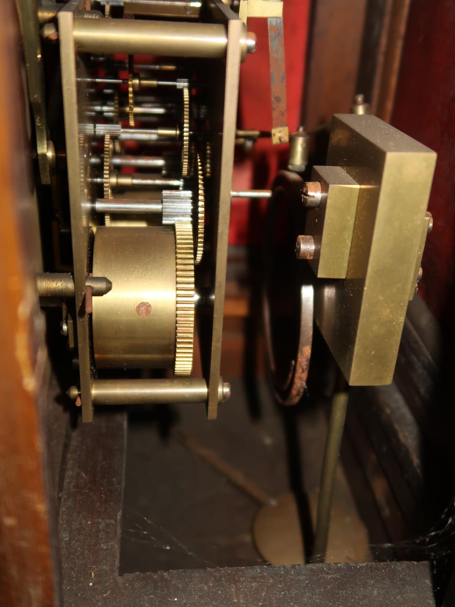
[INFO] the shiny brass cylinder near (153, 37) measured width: 1.0cm
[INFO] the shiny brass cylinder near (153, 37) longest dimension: 5.2cm
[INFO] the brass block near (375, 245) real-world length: 8.2cm
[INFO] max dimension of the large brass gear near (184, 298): 5.3cm
